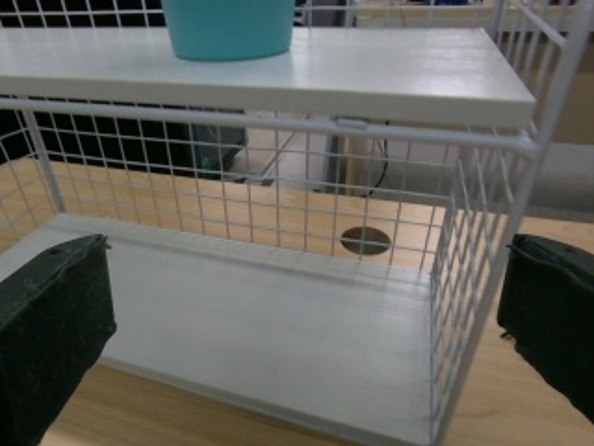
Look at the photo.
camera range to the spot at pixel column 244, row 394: 25 centimeters.
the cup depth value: 17 centimeters.
